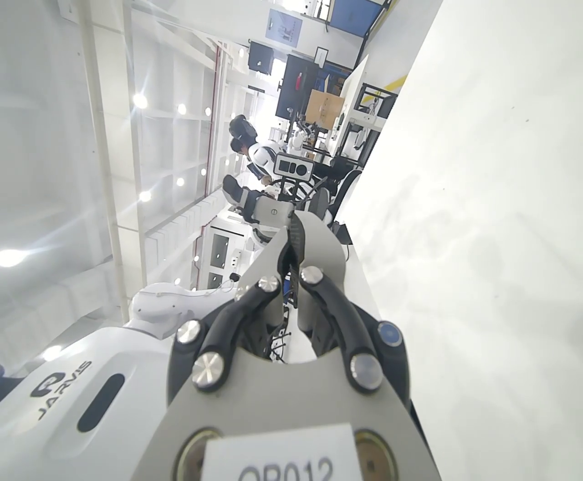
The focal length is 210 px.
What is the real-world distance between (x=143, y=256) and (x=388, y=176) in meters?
4.72

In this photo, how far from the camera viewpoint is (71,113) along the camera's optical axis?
2.62 metres

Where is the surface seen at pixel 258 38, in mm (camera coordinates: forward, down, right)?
(3462, -3215, -780)

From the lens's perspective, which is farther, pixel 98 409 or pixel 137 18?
pixel 137 18

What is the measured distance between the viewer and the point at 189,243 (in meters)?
4.84

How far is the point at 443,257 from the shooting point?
0.23 meters

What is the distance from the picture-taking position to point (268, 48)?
3610 mm

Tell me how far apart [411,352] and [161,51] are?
5.00m

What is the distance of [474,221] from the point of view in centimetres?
20.1

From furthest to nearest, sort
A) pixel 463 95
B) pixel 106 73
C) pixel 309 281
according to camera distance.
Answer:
pixel 106 73
pixel 463 95
pixel 309 281

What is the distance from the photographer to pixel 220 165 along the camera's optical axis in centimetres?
553.0

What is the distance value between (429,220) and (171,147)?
197.67 inches

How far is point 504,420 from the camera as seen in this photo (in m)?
0.14

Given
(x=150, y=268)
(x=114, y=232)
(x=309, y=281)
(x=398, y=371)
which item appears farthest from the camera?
(x=150, y=268)

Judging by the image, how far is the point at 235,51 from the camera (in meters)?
4.21

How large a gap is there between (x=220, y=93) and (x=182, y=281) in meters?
4.65

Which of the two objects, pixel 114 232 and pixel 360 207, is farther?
pixel 114 232

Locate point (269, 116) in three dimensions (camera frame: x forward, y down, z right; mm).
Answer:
(4854, -2641, -818)

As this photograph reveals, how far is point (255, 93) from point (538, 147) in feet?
18.46

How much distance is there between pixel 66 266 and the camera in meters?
3.14

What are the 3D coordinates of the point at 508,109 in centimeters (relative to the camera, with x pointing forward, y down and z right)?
(19.4, -11.2, 19.6)

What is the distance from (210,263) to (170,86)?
4.03m
